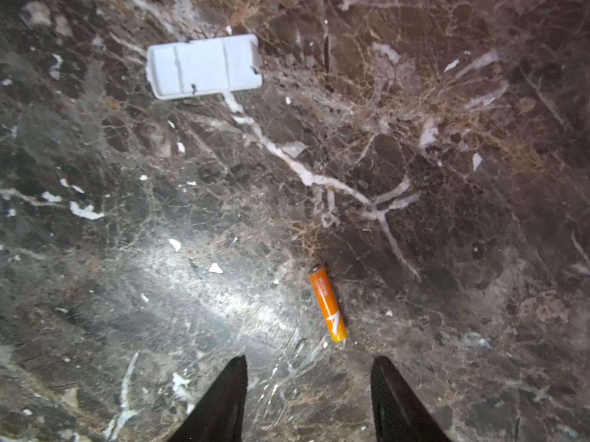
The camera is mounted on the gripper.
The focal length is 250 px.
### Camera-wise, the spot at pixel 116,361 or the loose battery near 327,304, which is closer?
the loose battery near 327,304

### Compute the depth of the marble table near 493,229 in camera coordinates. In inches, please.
about 5.4 inches

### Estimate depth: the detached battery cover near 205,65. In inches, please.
about 5.5 inches

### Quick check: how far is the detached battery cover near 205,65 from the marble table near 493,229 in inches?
about 7.2 inches

